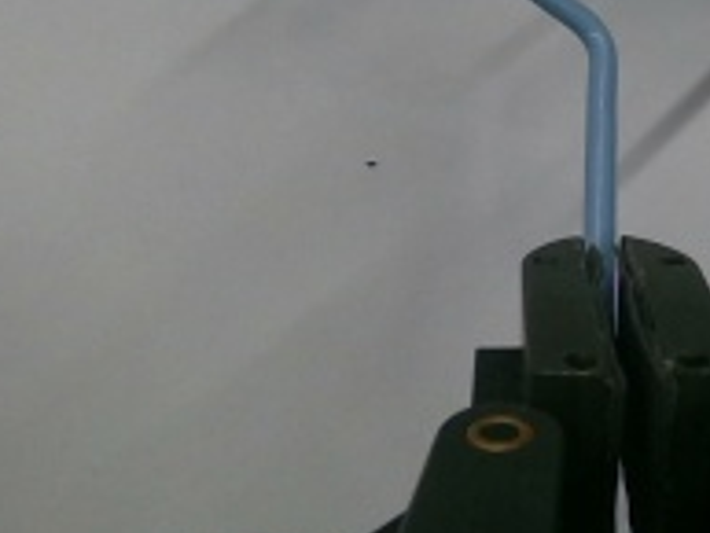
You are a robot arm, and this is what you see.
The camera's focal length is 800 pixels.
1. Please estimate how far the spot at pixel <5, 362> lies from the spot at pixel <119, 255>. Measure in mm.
Around 29 millimeters, point to point.
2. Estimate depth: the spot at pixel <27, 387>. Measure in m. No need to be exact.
Estimated at 0.17 meters.
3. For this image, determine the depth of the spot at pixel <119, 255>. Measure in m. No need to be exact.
0.17 meters or so.
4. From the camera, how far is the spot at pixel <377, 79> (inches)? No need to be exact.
About 7 inches.
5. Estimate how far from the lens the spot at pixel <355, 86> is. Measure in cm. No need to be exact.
The spot at pixel <355, 86> sits about 17 centimeters away.
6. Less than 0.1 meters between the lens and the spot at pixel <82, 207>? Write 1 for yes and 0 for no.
0
